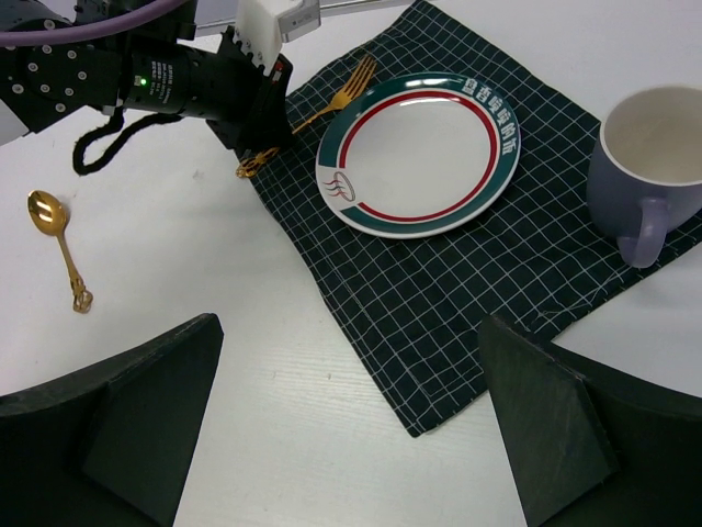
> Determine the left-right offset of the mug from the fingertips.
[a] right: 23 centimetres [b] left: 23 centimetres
[a] right: 23 centimetres
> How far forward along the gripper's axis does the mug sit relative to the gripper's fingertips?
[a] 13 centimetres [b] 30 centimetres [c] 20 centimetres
[c] 20 centimetres
